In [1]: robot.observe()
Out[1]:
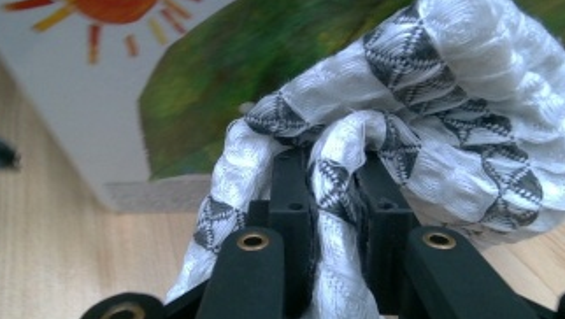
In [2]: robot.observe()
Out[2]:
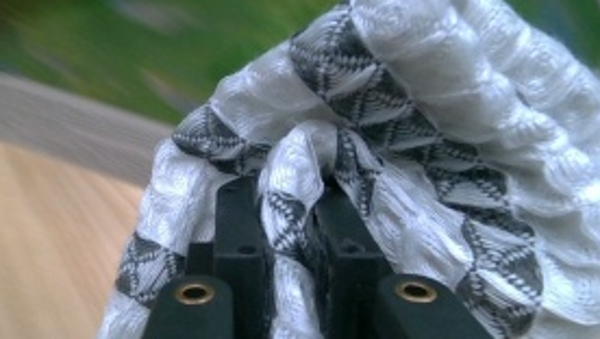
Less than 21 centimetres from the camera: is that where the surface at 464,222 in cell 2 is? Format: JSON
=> {"estimate": true}
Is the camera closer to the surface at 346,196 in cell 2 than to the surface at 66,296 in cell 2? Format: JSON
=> {"estimate": true}
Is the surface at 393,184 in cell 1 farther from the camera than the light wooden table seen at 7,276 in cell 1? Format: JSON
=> {"estimate": false}
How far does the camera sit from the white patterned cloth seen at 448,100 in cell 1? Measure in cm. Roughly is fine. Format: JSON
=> {"estimate_cm": 9}
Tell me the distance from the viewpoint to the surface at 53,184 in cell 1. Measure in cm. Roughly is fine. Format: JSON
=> {"estimate_cm": 16}
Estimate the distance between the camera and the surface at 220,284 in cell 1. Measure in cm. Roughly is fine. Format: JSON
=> {"estimate_cm": 6}
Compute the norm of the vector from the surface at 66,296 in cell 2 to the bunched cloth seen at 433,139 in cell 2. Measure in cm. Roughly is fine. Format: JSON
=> {"estimate_cm": 15}
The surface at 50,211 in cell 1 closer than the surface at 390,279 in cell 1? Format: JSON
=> {"estimate": false}
